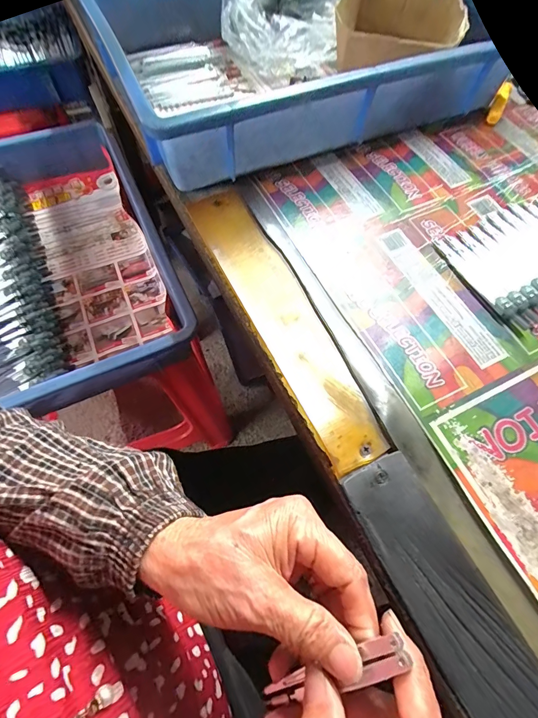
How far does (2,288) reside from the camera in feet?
1.52

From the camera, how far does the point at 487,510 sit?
0.24 metres

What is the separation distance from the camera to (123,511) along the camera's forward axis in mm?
201

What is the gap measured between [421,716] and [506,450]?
175 mm

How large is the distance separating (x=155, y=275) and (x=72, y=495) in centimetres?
36.9

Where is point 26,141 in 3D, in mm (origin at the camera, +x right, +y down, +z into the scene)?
(-353, -316, 531)

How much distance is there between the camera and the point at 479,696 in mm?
194

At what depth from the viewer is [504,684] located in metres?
0.20

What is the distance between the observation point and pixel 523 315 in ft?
1.00

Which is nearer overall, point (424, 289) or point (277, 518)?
point (277, 518)

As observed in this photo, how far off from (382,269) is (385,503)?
0.666 ft

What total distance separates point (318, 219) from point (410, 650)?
0.33 metres

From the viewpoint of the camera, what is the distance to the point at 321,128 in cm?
36.3

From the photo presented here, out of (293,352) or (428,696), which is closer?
(428,696)

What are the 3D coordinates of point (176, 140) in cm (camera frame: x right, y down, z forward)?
(-7.8, -18.3, 30.6)

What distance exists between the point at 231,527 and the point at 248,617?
0.129 feet

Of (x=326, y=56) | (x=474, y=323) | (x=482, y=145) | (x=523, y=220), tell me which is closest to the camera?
(x=474, y=323)

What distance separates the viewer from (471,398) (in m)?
0.28

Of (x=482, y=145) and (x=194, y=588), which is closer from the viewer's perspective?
(x=194, y=588)

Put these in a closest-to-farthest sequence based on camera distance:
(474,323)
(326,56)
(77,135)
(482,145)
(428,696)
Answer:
(428,696) < (474,323) < (482,145) < (326,56) < (77,135)

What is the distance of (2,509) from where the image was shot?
0.22 m

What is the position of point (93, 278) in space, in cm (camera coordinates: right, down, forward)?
(-24.8, -11.4, 51.5)

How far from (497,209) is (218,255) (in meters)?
0.28
